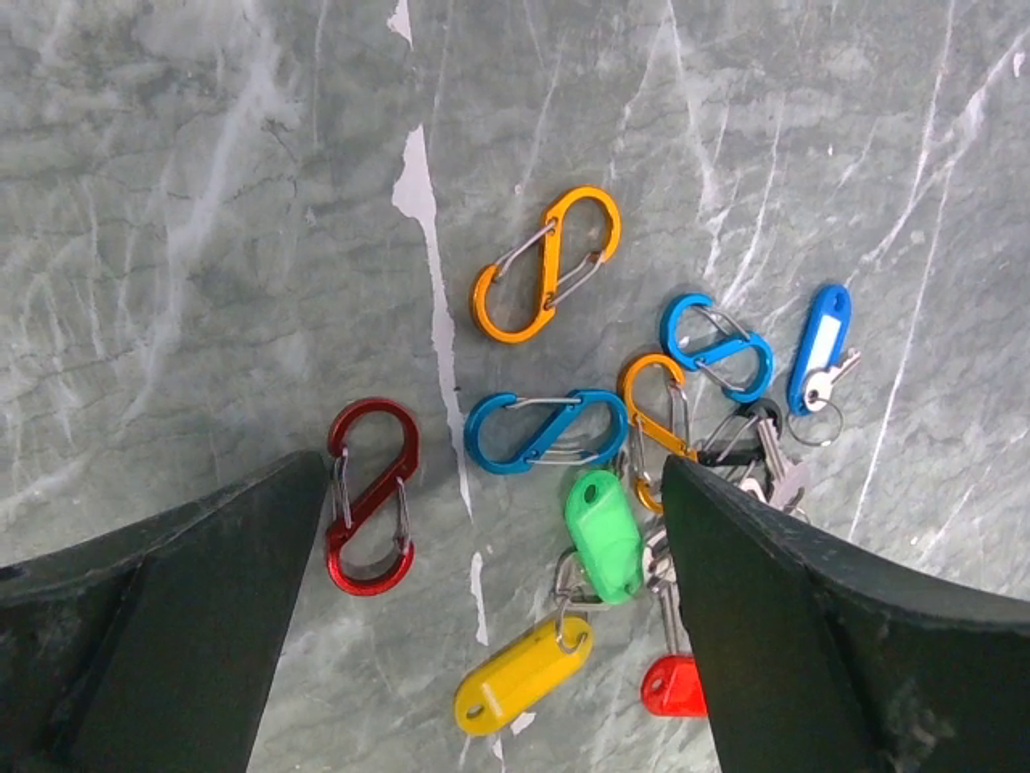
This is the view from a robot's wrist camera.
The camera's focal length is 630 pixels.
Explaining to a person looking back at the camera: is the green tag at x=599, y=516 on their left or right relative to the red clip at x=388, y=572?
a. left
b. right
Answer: a
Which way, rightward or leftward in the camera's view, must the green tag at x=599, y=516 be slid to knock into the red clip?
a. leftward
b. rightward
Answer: a
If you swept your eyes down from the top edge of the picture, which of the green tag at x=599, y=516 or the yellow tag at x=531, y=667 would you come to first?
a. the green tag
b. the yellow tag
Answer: a
